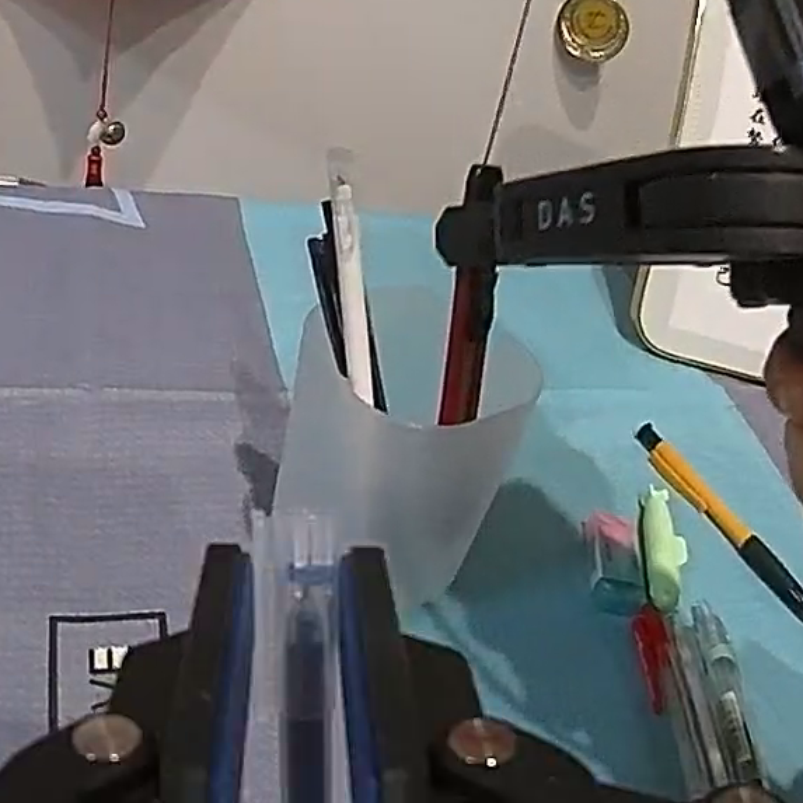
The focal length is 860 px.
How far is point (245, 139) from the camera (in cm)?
72.8
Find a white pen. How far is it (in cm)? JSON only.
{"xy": [342, 191], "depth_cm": 26.2}
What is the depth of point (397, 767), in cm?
7.7
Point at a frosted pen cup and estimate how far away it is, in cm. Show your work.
Position in the image: (405, 482)
Opposite edges: (293, 386), (498, 487)
Size in pixels = √((498 - 293)² + (487 - 386)²) = 229 px
Physical size ≈ 7.2 cm
Depth = focal length · physical size / size in pixels = 860 · 7.2 / 229 = 27.0 cm
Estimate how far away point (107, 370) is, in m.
0.38
